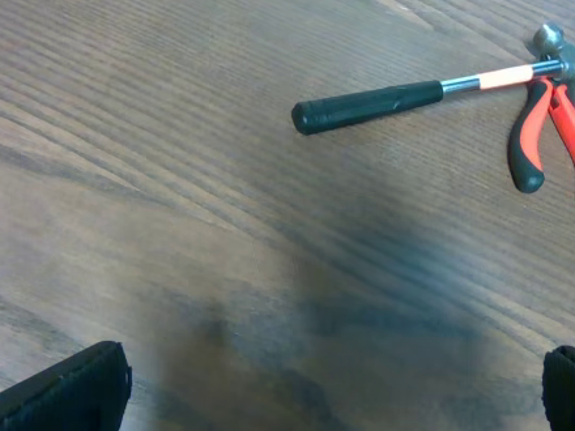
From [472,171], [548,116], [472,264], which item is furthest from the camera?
[548,116]

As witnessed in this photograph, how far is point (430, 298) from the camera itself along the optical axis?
18.4 cm

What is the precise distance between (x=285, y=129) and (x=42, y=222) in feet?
0.38

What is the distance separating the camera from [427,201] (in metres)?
0.21

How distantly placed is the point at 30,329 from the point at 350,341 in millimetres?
124

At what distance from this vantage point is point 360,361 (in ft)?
0.56

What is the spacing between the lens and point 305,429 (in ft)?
0.52

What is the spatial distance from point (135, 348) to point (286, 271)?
0.217 ft

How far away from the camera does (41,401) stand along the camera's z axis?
73 millimetres

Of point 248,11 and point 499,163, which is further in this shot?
point 248,11

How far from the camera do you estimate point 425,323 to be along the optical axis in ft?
0.59

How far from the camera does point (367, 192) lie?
0.21 metres

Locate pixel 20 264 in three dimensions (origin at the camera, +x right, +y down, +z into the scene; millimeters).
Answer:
(-106, 20, 183)

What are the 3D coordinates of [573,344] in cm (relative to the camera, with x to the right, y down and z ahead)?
(13.0, 5.9, 17.8)

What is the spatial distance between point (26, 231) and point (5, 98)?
0.07 meters

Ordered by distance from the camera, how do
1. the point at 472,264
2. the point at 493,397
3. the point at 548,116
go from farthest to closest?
the point at 548,116
the point at 472,264
the point at 493,397

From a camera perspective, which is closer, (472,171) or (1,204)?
(1,204)

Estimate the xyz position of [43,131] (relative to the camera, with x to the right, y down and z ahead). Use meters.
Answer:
(-0.113, -0.039, 0.211)

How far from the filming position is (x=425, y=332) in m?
0.18

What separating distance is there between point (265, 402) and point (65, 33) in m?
0.21

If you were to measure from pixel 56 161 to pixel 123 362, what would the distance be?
13.7 centimetres

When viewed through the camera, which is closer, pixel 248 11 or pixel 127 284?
pixel 127 284

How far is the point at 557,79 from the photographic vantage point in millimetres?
233
